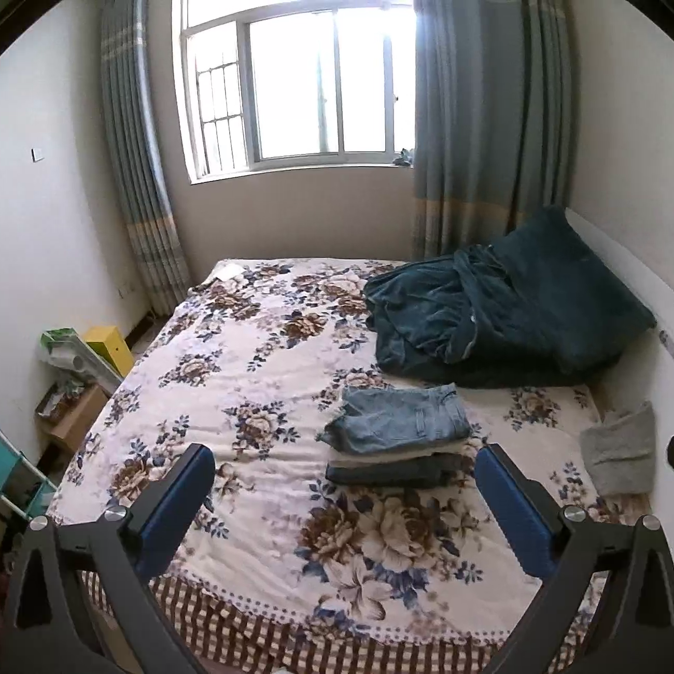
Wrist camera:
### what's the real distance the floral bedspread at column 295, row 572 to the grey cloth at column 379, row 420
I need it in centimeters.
43.5 cm

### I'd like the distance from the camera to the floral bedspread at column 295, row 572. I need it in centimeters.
60.8 cm

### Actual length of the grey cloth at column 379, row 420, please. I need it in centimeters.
32.0 cm

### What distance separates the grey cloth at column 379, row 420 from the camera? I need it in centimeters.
78.9 cm

